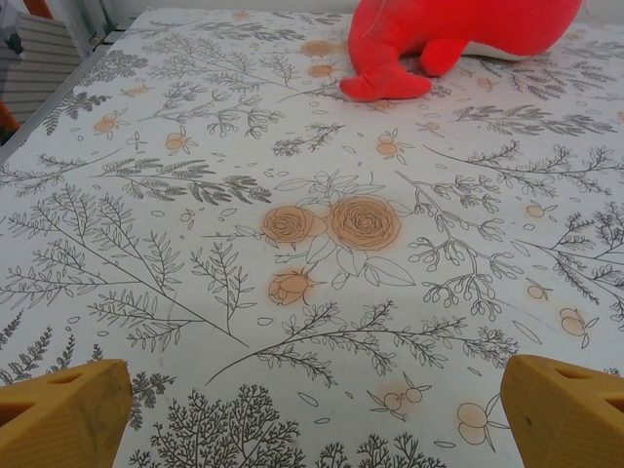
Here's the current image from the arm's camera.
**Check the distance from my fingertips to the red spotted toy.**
28.4 centimetres

